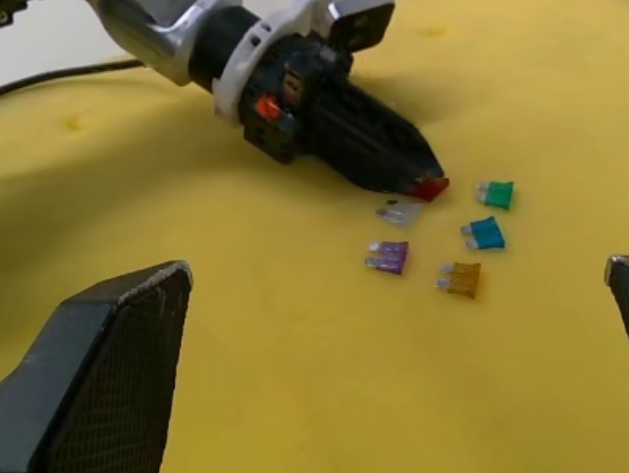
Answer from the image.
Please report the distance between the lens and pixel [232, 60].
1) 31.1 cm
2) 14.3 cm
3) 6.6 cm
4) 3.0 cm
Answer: 1
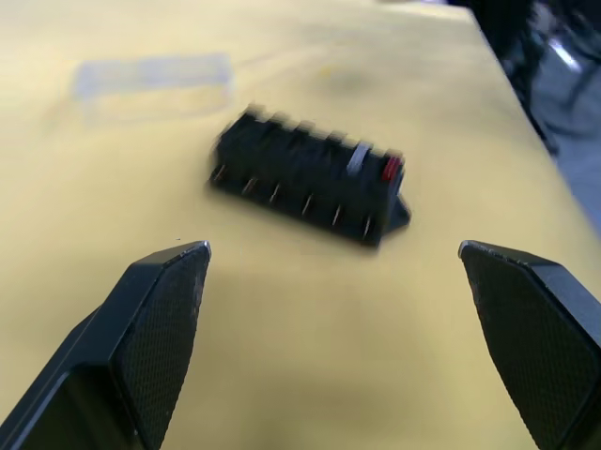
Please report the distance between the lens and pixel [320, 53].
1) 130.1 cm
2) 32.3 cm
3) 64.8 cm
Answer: 2
